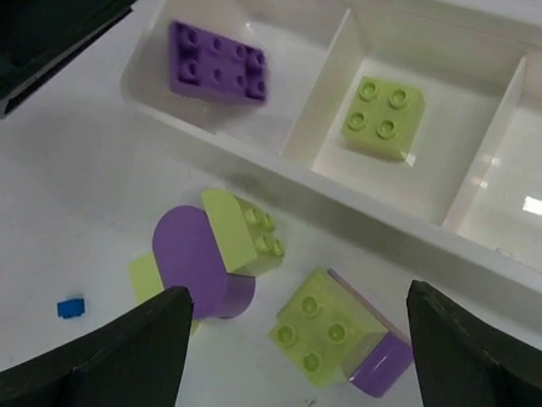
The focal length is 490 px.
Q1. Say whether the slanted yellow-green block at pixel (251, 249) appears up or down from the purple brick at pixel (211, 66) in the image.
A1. Down.

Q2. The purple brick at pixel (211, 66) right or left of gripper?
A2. Left.

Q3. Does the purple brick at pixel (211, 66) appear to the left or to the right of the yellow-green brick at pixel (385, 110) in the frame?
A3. Left.

